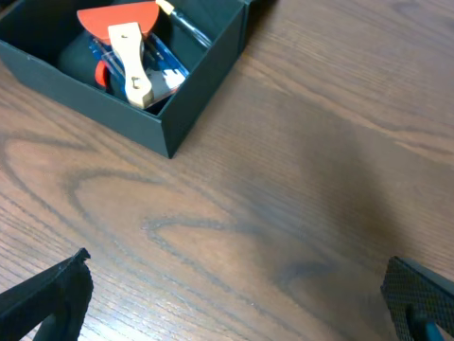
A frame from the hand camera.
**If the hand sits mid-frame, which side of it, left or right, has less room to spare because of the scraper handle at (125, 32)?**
Left

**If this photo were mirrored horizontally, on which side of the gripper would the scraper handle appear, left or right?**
Right

